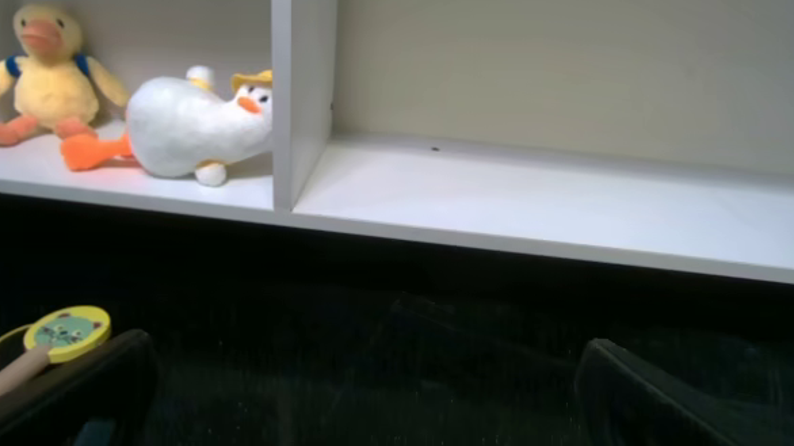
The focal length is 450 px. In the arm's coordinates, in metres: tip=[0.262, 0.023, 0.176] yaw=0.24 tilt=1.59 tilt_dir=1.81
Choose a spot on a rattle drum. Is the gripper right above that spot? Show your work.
Rattle drum: at (37, 345)
Spot straight below the gripper: below the image
Gap right in the image ~ -0.207 m
Gap up in the image ~ 0.132 m
Image right, in the arm's axes = (cos(yaw), sin(yaw)) = (cos(0.24), sin(0.24)) = (0.971, 0.238)
Image up, in the arm's axes = (-sin(yaw), cos(yaw)) = (-0.238, 0.971)
Move = gap right * image right + gap up * image up = -0.207 * (0.971, 0.238) + 0.132 * (-0.238, 0.971) = (-0.232, 0.079) m
New position = tip + move = (0.262, 0.023) + (-0.232, 0.079) = (0.030, 0.102) m
Length of the move = sqrt((-0.232)**2 + 0.079**2) = 0.245 m
Lined up (within 0.02 m)? 0.245 >= 0.02, so no
